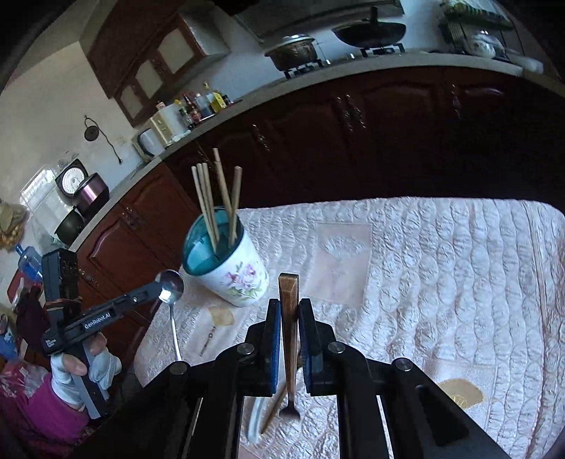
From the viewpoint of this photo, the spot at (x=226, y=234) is 36.3 centimetres away.
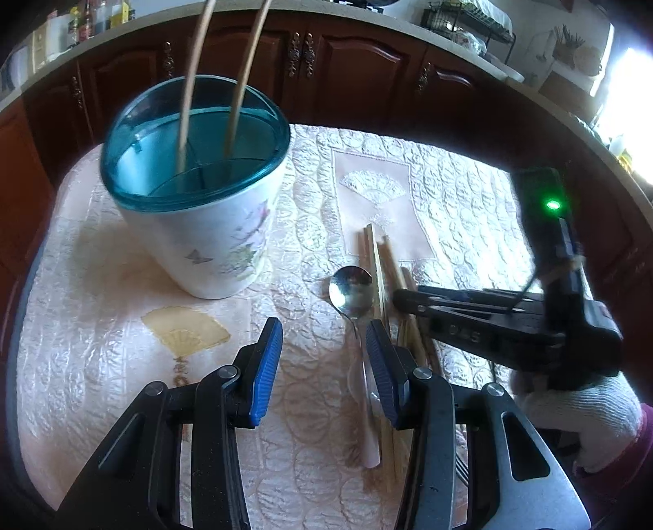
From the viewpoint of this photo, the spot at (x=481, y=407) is 6.0 centimetres away.
